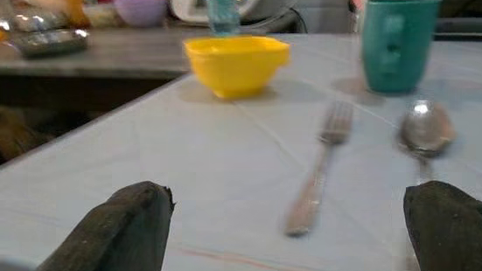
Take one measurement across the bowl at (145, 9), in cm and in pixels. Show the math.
True span ~ 13.4 cm
Endpoints: (117, 13), (166, 7)
Span in the image = sqrt((166 - 117)**2 + (13 - 7)**2) = 49 px
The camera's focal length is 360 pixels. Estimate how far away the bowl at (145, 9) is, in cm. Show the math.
Depth = focal length * true span / span in the image = 360 * 13.4 / 49 = 98.4 cm
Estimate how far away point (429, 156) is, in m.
0.268
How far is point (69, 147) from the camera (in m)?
0.316
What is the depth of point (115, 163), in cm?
28.4
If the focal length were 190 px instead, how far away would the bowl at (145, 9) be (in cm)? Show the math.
Depth = focal length * true span / span in the image = 190 * 13.4 / 49 = 52.0 cm
